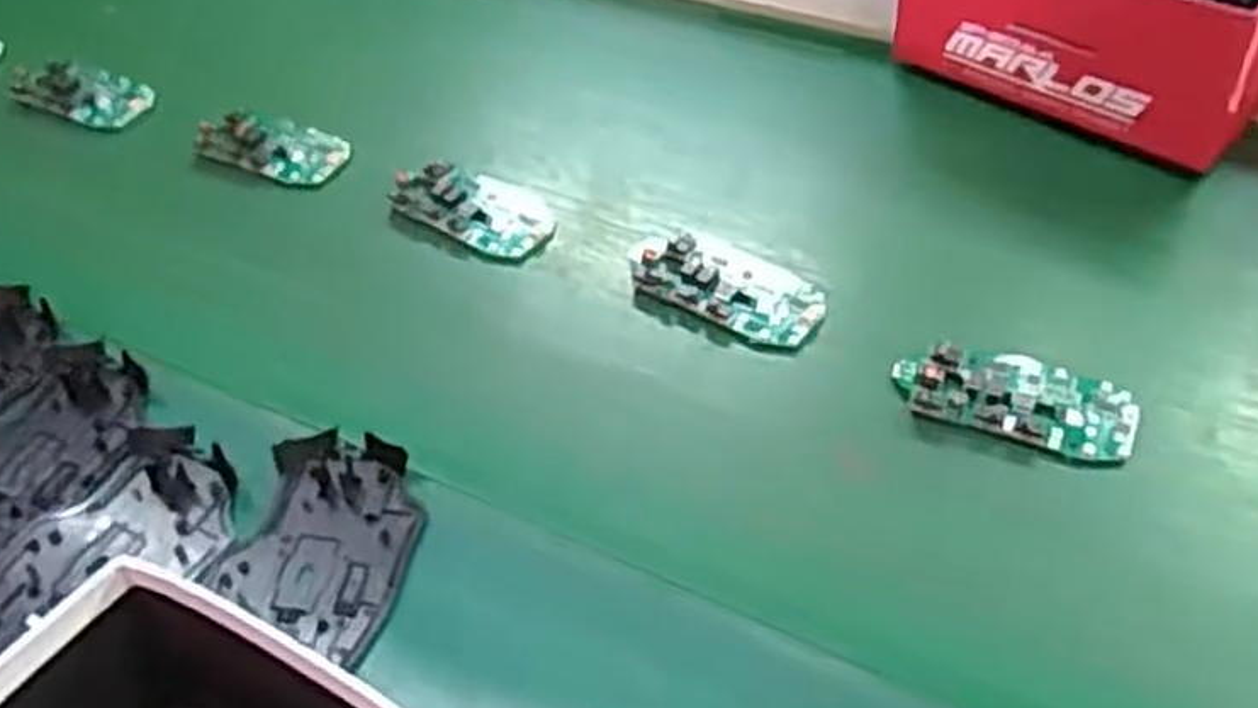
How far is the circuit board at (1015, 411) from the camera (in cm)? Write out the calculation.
Edge pixels: (890, 367), (1136, 442)
Real size ≈ 11.1 cm
Size in pixels = √((1136 − 890)² + (442 − 367)²) = 257 px
Focal length ≈ 1240 px
Depth = focal length × real size ÷ size in pixels = 1240 × 11.1 ÷ 257 = 53.6 cm
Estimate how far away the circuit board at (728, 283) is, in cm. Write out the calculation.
Edge pixels: (630, 248), (817, 331)
Real size ≈ 10.0 cm
Size in pixels = √((817 − 630)² + (331 − 248)²) = 205 px
Depth = focal length × real size ÷ size in pixels = 1240 × 10.0 ÷ 205 = 60.5 cm
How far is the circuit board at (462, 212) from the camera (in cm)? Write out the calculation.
Edge pixels: (394, 179), (550, 241)
Real size ≈ 9.0 cm
Size in pixels = √((550 − 394)² + (241 − 179)²) = 168 px
Depth = focal length × real size ÷ size in pixels = 1240 × 9.0 ÷ 168 = 66.4 cm
